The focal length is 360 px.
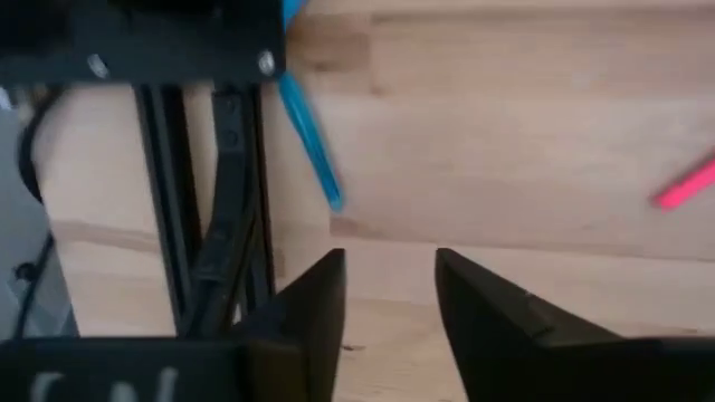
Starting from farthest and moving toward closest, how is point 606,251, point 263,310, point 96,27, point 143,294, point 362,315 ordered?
point 143,294, point 362,315, point 606,251, point 96,27, point 263,310

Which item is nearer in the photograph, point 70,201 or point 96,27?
point 96,27

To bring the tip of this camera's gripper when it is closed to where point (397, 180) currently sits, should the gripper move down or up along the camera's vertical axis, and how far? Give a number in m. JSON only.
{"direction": "up", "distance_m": 0.034}

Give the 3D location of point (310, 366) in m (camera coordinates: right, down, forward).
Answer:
(-0.009, 0.028, 0.062)

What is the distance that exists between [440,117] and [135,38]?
18.1 cm

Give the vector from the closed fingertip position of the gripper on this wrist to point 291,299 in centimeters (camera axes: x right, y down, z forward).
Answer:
(-2.4, 0.0, -3.8)

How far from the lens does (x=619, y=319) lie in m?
0.238

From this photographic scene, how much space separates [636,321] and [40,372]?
0.300 m

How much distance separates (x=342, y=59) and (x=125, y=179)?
7.05 inches

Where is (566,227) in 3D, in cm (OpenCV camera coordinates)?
(12.9, 1.4, 22.5)

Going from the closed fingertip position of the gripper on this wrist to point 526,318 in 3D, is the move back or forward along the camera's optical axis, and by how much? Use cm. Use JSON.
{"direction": "back", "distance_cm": 4.5}

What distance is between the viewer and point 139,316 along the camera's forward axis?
0.992 ft

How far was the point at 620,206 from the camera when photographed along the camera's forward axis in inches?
8.49

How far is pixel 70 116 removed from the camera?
25.3 cm

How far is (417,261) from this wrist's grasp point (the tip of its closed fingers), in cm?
14.4

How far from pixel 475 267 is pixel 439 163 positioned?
143mm

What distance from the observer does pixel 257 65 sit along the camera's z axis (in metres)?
0.203

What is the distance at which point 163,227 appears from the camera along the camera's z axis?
0.800 feet

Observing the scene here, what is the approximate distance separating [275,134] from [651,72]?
0.218m

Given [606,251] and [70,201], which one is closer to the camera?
[606,251]

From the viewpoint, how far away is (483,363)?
0.247 ft

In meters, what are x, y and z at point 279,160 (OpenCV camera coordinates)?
(-0.054, -0.029, 0.242)

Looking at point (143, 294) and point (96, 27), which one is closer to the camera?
point (96, 27)

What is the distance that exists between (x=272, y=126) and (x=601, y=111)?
19.6cm

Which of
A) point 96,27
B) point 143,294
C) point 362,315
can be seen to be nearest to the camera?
point 96,27

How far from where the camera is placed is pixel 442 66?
0.681ft

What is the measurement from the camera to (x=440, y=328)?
0.263 metres
